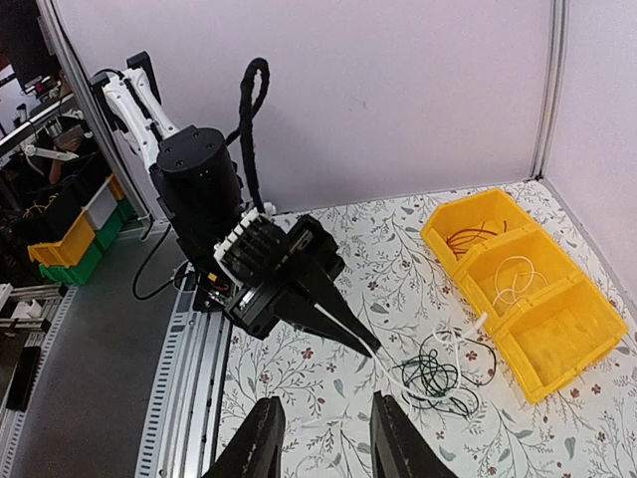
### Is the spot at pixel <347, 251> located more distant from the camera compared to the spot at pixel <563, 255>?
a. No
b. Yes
b

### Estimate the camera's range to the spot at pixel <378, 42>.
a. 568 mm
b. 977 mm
a

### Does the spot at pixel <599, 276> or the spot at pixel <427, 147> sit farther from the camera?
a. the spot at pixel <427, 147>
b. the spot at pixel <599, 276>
a

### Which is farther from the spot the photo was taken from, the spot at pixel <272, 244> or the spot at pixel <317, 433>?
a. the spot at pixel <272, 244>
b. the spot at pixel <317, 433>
b

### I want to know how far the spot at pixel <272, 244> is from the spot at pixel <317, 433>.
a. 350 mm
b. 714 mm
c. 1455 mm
a

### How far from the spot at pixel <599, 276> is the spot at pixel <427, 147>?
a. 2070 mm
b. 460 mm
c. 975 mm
b

